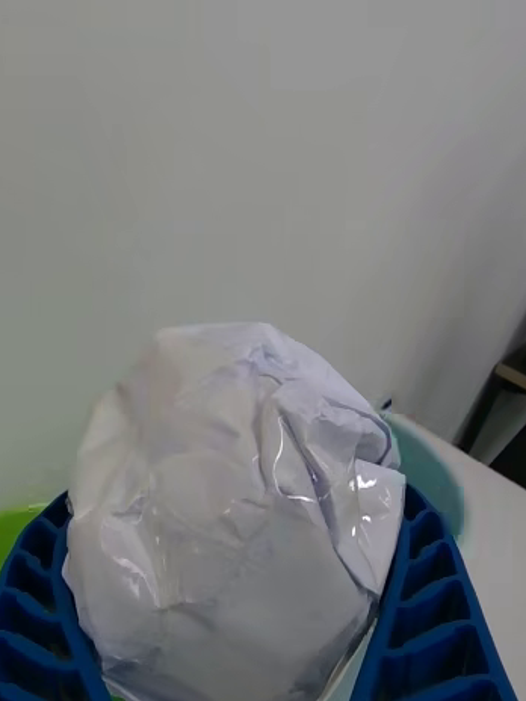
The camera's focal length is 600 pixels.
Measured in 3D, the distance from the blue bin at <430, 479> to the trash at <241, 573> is 0.334 meters.
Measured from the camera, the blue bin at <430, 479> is 0.410 meters away.
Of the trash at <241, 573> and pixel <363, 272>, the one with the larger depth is pixel <363, 272>.
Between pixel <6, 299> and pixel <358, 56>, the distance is 0.336 meters.
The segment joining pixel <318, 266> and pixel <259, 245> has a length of 0.106 meters.
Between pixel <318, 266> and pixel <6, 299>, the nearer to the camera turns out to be pixel <6, 299>.
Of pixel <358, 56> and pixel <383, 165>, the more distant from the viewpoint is pixel <383, 165>.
